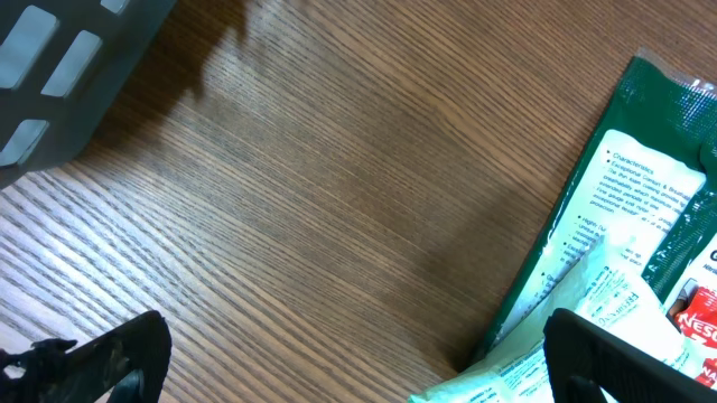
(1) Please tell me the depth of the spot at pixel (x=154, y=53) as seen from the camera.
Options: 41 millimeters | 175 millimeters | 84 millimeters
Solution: 175 millimeters
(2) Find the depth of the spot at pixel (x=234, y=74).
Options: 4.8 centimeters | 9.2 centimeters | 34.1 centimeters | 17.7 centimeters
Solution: 17.7 centimeters
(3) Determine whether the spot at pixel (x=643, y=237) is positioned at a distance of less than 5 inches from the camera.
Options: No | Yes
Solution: No
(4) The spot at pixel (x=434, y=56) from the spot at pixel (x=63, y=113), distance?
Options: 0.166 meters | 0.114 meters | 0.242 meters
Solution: 0.166 meters
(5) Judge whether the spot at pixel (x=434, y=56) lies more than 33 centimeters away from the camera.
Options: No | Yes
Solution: No
